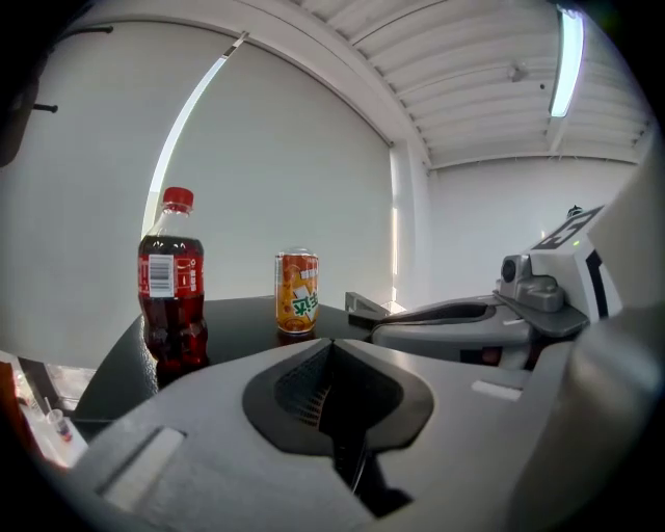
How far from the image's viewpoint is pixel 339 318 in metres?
0.287

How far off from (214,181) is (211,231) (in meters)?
0.198

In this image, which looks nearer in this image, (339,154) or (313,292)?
(313,292)

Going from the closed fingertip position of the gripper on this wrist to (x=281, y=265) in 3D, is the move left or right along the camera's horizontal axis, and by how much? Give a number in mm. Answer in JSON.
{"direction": "left", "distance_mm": 77}

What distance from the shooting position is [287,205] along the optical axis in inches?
28.11

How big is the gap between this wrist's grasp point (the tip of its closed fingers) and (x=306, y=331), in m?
0.119

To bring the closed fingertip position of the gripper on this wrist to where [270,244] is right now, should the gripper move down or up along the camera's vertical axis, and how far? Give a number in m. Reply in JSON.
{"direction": "up", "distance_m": 0.137}

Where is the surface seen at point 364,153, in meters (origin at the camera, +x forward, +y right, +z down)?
(1.171, 0.270, -0.949)

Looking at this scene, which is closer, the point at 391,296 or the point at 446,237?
the point at 391,296

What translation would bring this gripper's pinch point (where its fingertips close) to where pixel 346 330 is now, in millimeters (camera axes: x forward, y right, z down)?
(117, 13, 49)

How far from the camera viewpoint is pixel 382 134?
1.409 metres

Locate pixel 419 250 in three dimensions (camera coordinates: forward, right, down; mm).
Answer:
(1545, 923, -135)

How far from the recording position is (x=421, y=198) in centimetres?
166.8

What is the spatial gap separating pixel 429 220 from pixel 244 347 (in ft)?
8.009

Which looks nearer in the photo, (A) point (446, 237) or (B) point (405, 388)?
(B) point (405, 388)

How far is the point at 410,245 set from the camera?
1.481m

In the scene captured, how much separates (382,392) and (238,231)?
0.671m

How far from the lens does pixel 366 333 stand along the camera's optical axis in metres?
0.221

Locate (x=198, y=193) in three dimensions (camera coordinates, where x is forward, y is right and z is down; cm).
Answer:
(44.7, -49.4, -25.8)

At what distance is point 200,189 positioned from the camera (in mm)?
448

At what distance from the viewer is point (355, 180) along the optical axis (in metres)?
1.084

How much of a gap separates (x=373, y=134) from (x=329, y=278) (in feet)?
4.957

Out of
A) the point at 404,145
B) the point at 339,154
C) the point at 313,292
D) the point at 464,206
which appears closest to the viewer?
the point at 313,292

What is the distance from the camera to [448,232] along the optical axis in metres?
2.009

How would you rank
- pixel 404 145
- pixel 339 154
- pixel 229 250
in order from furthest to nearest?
pixel 404 145 → pixel 339 154 → pixel 229 250

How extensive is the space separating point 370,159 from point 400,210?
60.8 centimetres

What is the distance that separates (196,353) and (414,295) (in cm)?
167.3
